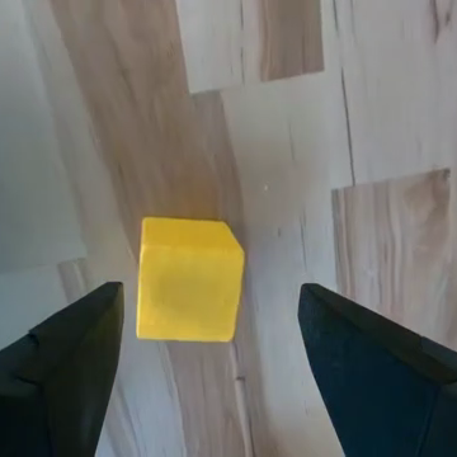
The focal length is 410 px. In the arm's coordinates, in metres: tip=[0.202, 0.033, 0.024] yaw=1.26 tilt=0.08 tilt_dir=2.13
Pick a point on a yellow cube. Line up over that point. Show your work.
Yellow cube: pixel (192, 253)
Where the gripper would land: (214, 287)
Gap right in the image ≈ -0.007 m
Gap up in the image ≈ 0.011 m
Image right, in the arm's axes = (cos(yaw), sin(yaw)) = (cos(1.26), sin(1.26)) = (0.306, 0.952)
Image up, in the arm's axes = (-sin(yaw), cos(yaw)) = (-0.952, 0.306)
Move = gap right × image right + gap up × image up = -0.007 × (0.306, 0.952) + 0.011 × (-0.952, 0.306) = (-0.013, -0.003) m
New position = tip + move = (0.202, 0.033) + (-0.013, -0.003) = (0.189, 0.030) m
Distance to move = √((-0.013)² + (-0.003)²) = 0.013 m
Lined up before the move (within 0.02 m)? 0.013 < 0.02, so yes
